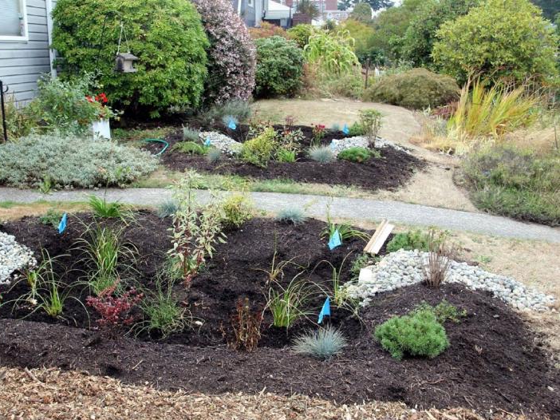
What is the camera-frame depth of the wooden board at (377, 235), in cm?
464.5
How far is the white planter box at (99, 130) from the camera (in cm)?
807.0
